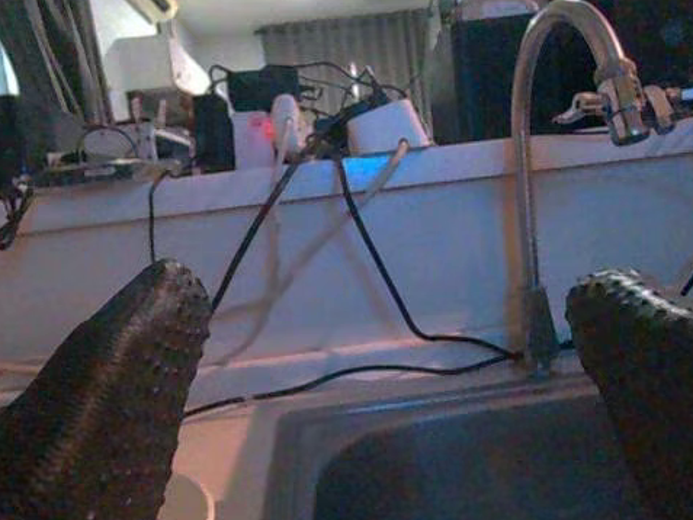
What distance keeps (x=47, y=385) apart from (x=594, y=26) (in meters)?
0.421

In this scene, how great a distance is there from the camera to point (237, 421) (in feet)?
1.835

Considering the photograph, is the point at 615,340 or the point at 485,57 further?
the point at 485,57

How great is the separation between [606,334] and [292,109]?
1.748 ft

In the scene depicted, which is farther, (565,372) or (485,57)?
(485,57)

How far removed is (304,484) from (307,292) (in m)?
0.213

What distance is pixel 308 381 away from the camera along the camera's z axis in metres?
0.613

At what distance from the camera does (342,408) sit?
56.0cm

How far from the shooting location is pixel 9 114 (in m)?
0.609

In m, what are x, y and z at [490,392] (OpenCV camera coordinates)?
(0.137, 0.126, 0.559)

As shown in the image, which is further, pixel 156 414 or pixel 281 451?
pixel 281 451

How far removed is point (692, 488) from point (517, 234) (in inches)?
22.22

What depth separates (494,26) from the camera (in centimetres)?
68.0

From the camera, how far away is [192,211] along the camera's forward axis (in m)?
0.578

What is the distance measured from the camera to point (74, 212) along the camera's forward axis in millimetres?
569

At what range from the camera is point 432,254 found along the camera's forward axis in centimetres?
61.1

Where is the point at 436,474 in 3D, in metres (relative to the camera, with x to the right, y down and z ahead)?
(0.081, 0.194, 0.531)

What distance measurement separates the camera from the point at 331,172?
0.575m

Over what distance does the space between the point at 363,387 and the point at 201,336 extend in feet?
1.704

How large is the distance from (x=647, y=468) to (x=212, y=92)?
625mm

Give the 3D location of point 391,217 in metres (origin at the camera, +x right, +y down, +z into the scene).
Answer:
(0.046, -0.044, 0.602)

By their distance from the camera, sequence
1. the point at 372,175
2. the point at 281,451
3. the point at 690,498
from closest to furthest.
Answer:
1. the point at 690,498
2. the point at 281,451
3. the point at 372,175

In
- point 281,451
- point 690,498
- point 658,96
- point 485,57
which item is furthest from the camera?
point 485,57
